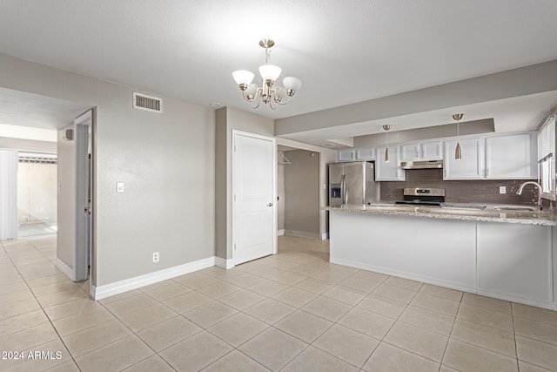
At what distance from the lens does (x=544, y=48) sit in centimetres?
238

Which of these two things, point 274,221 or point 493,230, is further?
point 274,221

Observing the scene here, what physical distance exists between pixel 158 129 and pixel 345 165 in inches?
157

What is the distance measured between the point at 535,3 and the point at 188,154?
12.3 feet

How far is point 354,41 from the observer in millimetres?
2309

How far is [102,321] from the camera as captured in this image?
2582 mm

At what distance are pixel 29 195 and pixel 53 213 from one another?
822 mm

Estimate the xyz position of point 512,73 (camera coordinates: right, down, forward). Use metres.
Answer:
(2.36, -1.13, 2.80)

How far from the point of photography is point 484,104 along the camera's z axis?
3.08 m

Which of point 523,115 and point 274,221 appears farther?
point 274,221

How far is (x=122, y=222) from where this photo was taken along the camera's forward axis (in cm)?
330

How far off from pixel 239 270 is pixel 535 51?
407 centimetres

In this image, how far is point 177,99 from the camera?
3844 millimetres

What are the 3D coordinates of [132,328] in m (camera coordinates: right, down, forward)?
(-1.29, 1.25, 2.46)

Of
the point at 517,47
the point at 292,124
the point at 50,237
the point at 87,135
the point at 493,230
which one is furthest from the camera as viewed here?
the point at 50,237

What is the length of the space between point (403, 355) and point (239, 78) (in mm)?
2444

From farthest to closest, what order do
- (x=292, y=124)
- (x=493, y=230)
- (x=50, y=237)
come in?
(x=50, y=237) → (x=292, y=124) → (x=493, y=230)

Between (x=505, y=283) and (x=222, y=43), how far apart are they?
3766 mm

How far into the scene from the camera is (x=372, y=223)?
4039 mm

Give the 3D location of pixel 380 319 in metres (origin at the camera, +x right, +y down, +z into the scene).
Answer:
(0.95, 1.24, 2.59)

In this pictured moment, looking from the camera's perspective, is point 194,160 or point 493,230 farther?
point 194,160

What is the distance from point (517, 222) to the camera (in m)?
2.81

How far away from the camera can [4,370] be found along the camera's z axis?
189cm
